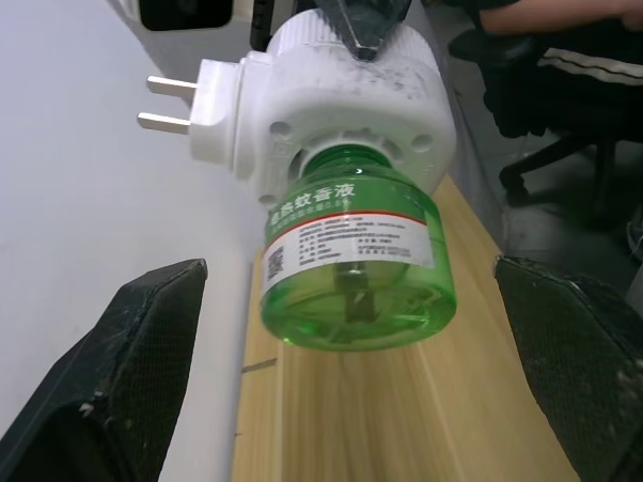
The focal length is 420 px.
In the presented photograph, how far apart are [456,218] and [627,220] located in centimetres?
87.6

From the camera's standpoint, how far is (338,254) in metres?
0.082

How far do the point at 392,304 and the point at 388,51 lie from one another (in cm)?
6.4

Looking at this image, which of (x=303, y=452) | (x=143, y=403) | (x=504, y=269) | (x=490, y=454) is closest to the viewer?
(x=143, y=403)

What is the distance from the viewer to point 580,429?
0.233 ft

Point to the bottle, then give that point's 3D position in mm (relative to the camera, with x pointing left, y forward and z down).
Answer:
[354, 266], at (-6, 81, 5)

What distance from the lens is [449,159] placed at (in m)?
0.117

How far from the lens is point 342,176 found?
9.3 centimetres

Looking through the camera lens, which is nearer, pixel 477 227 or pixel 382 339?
pixel 382 339

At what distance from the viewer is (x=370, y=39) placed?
0.103m

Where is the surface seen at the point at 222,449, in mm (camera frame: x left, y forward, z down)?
(93, 398, 196)

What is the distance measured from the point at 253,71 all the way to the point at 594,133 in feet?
3.387

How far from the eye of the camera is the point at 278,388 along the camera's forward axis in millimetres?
424

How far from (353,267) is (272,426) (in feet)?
1.171

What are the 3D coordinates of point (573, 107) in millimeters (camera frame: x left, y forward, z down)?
(-538, 901, -286)

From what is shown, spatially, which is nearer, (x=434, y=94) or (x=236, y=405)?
(x=434, y=94)

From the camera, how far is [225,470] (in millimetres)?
386

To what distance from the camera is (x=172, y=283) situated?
8.0 cm
